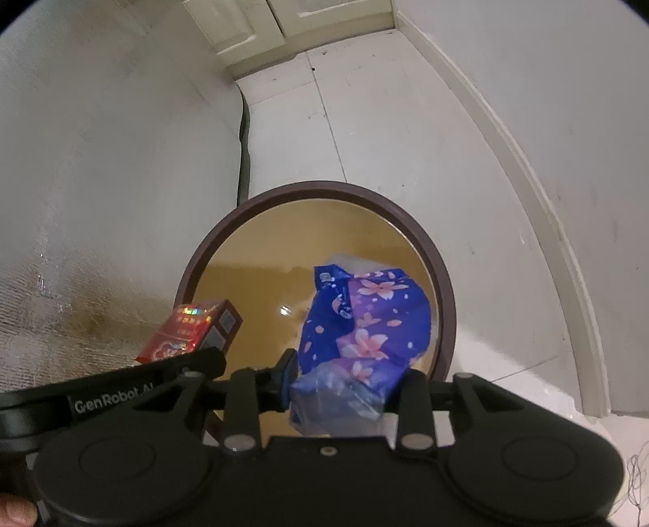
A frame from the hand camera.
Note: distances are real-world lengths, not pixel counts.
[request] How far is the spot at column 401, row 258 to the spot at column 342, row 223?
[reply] 2.7 inches.
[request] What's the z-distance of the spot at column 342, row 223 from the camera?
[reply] 11.2 inches.
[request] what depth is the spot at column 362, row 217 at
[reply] 10.5 inches.
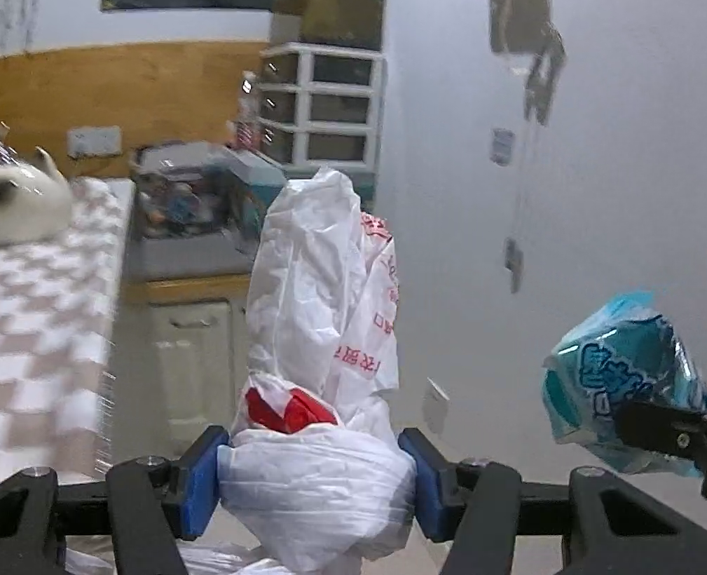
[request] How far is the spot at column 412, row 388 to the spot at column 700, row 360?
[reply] 28.9 inches.
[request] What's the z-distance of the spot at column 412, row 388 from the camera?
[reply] 45.7 inches.
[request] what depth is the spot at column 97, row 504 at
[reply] 3.4 inches.
